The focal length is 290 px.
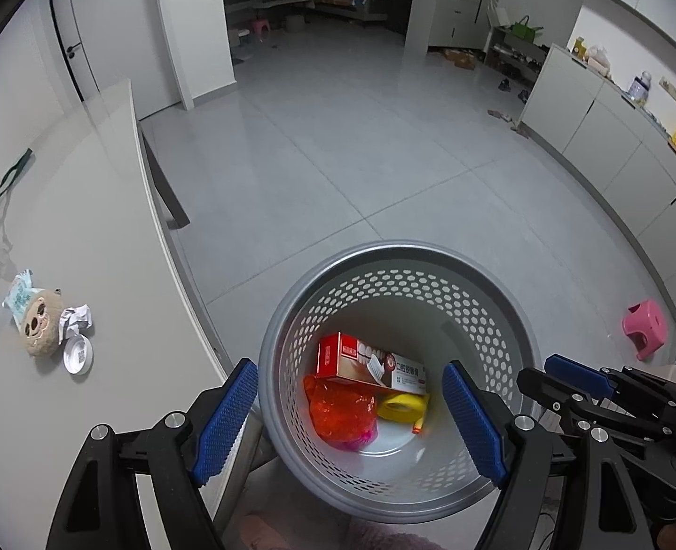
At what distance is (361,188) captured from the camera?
51.04 inches

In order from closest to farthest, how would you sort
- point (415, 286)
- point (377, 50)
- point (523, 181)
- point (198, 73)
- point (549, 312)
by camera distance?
point (415, 286), point (549, 312), point (523, 181), point (198, 73), point (377, 50)

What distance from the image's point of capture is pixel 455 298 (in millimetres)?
310

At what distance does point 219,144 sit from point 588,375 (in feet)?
5.948

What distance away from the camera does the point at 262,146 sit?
146.0 cm

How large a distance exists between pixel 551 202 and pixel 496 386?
164.4 centimetres

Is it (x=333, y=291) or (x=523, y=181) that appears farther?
(x=523, y=181)

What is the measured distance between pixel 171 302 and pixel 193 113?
2141 mm

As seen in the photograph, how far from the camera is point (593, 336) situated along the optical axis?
95.1cm

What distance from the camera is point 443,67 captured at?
2.290 meters

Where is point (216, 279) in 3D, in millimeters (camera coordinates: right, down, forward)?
(-472, 13, 1058)

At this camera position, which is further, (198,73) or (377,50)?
(377,50)

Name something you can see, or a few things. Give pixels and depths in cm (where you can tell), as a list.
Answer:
- pale table [91, 207]
- yellow container [399, 407]: 39.1 cm
- red-and-white toothpaste box [374, 365]: 35.0 cm
- white lid [79, 356]
- grey perforated basket [397, 250]: 28.3 cm
- pink stool [644, 327]

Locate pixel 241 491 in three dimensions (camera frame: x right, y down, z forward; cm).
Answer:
(-7.7, 16.6, 16.8)

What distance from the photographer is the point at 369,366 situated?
34.4cm

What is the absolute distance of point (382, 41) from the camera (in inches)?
104.86

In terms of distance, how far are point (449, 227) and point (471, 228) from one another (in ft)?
0.365

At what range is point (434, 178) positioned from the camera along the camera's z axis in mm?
1354
